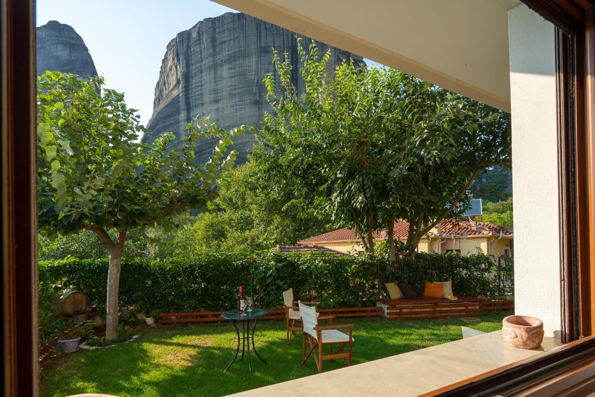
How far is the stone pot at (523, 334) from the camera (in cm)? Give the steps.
Edges: (502, 332), (544, 332)
Real span ≈ 18.9 cm
Apparent span = 544 − 502 = 42 px
Focal length ≈ 350 px
Distance from the camera = focal length × real span / apparent span = 350 × 18.9 / 42 = 157.5 cm
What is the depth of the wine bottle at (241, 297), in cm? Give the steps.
Edges: (241, 285), (241, 313)
Real span ≈ 38.4 cm
Apparent span = 313 − 285 = 28 px
Distance from the camera = focal length × real span / apparent span = 350 × 38.4 / 28 = 480.0 cm
